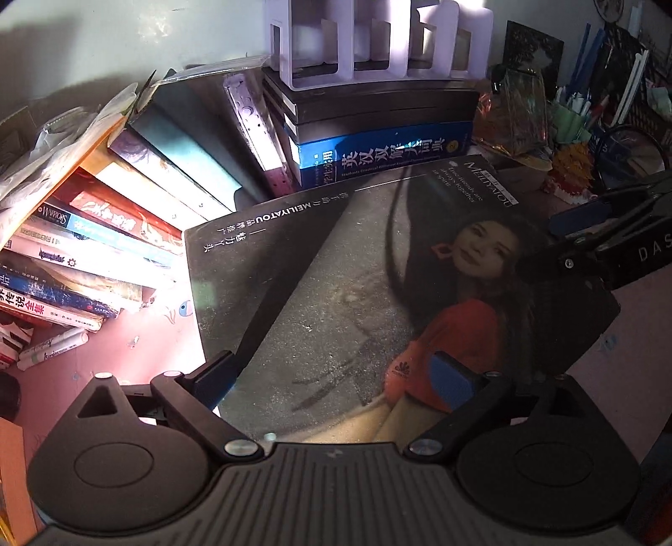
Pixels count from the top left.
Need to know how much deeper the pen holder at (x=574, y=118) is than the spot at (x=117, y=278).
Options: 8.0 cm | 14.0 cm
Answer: 14.0 cm
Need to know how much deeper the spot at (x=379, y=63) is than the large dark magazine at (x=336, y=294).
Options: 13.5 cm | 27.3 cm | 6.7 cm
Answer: 13.5 cm
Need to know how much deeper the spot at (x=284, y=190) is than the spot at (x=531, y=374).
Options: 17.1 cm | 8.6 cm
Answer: 17.1 cm
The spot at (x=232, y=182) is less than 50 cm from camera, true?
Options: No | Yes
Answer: Yes
